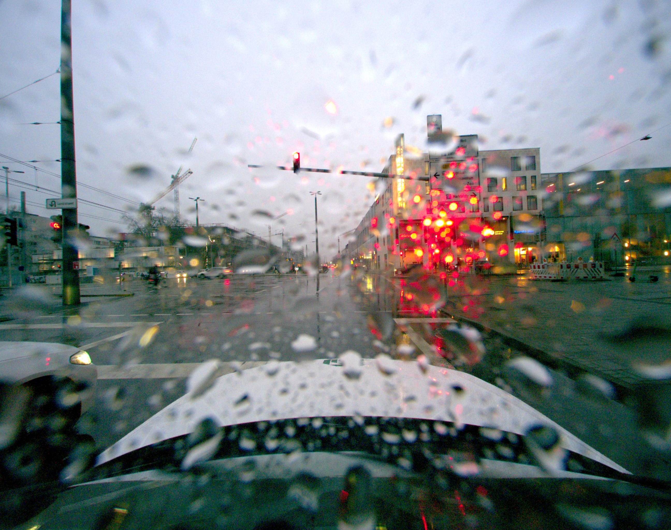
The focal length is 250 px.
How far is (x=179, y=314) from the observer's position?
7913mm

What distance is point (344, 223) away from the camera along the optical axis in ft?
185

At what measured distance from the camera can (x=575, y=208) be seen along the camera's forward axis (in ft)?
155

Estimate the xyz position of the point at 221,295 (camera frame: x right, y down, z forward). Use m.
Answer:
(-6.16, 1.61, 12.98)

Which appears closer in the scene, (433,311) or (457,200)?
(433,311)

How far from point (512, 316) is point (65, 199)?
53.2 ft

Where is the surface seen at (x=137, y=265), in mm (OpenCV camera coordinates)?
(-53545, 442, 66319)

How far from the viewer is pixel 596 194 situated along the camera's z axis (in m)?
47.2

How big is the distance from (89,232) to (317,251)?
1414 inches

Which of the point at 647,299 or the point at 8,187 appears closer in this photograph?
the point at 647,299

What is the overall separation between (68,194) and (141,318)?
7.69 metres

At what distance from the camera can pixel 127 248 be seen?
66.4 m

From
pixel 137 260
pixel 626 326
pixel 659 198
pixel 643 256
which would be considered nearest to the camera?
pixel 626 326

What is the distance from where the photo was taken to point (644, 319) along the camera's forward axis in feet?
17.7

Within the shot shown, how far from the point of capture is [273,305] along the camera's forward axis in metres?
9.22

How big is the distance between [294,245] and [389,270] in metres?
21.1

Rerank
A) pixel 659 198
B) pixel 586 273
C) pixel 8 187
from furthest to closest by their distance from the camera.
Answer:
pixel 659 198 > pixel 586 273 > pixel 8 187

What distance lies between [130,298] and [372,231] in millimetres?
48473

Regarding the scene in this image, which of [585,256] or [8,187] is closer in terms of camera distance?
[8,187]

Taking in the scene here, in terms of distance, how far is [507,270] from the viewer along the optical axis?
2352 cm

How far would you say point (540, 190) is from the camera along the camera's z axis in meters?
9.41

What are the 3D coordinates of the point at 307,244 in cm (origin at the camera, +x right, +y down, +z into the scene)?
(-523, -296, 3990)

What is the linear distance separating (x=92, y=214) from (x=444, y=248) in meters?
51.0
